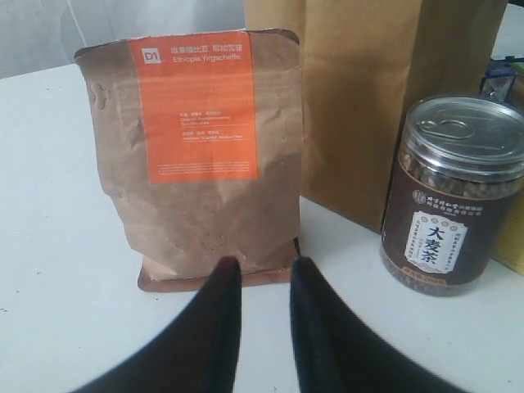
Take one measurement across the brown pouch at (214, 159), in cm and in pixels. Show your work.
True span ≈ 12.2 cm
Opposite edges: (98, 169), (300, 153)
Span in the image = √((300 - 98)² + (169 - 153)²) = 203 px
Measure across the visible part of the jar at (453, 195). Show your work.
True span ≈ 13.6 cm
Opposite edges: (429, 294), (477, 98)
Span in the image = √((477 - 429)² + (294 - 98)²) = 202 px
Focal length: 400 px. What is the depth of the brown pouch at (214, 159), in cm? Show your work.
Depth = focal length · true span / span in the image = 400 · 12.2 / 203 = 24.0 cm
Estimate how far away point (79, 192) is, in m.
0.40
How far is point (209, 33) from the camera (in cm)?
21.9
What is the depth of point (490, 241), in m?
0.25
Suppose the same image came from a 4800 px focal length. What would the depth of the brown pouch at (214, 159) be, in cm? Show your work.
Depth = focal length · true span / span in the image = 4800 · 12.2 / 203 = 288.5 cm
